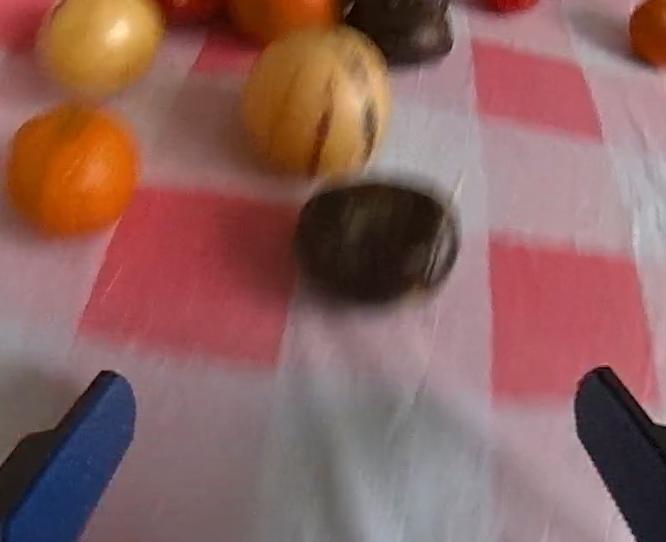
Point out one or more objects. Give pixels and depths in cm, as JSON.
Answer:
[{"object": "yellow fruit", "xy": [101, 35], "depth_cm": 15.6}, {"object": "striped yellow melon", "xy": [316, 100], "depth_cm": 14.2}]

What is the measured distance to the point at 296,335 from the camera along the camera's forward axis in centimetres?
14.3

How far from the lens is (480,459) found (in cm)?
12.8

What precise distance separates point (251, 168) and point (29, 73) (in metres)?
0.115

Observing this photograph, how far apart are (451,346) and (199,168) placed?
9.8cm

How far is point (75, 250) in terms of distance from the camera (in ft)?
0.493

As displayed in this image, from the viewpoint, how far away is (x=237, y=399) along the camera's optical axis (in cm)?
13.3

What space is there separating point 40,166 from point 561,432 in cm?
15.9

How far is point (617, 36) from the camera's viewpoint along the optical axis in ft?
0.799

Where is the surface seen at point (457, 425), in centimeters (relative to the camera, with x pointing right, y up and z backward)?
(3.2, -4.1, -13.3)

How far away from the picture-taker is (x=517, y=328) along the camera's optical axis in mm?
149

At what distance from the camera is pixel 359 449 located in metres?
0.128

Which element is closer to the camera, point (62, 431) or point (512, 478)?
point (62, 431)

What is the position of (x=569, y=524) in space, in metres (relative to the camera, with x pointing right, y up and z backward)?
(0.061, -0.068, -0.120)

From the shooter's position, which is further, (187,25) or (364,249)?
(187,25)

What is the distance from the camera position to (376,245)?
13.3 centimetres

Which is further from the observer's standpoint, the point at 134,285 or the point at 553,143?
the point at 553,143

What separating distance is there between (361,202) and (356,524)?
0.268ft
